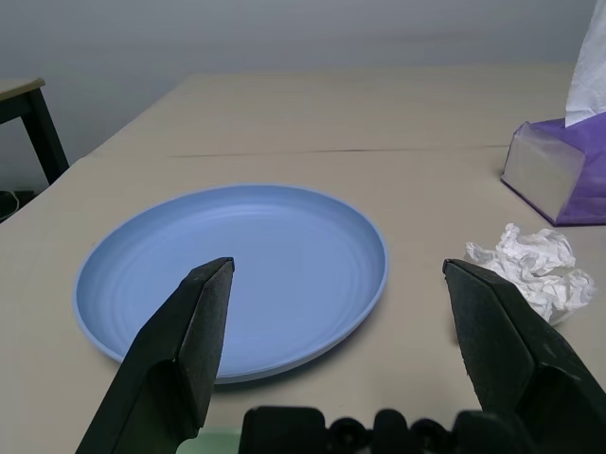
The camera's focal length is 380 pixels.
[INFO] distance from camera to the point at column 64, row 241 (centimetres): 30
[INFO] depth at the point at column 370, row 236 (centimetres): 25
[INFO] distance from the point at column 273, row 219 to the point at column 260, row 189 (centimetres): 3
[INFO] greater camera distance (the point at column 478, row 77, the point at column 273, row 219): point at column 478, row 77
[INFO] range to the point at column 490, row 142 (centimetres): 47
